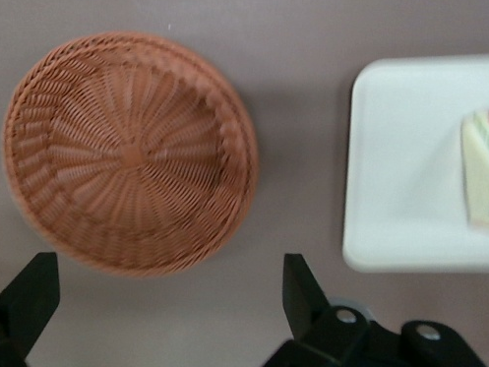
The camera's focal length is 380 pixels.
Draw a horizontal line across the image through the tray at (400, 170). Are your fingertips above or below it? below
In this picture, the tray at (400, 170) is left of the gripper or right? right
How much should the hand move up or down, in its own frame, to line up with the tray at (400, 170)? 4.1 cm down
